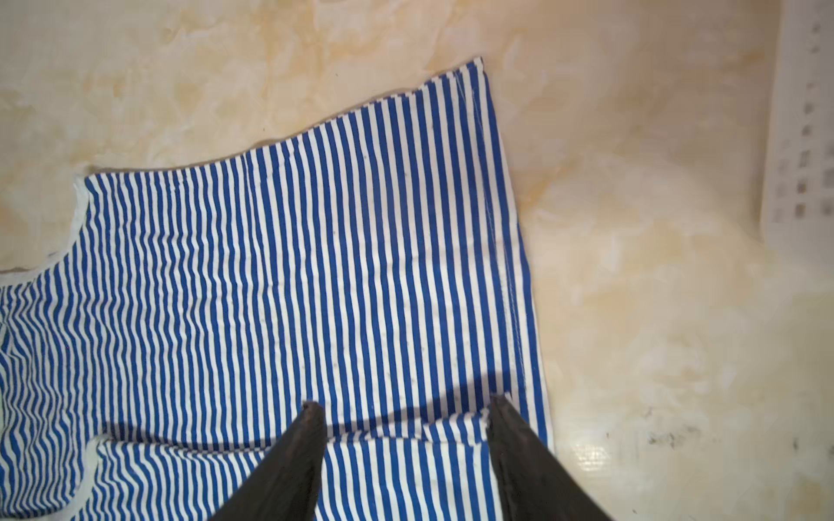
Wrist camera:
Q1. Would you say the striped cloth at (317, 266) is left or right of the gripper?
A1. From what I can see, left.

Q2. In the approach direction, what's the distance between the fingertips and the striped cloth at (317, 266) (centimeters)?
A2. The striped cloth at (317, 266): 12.1 cm.

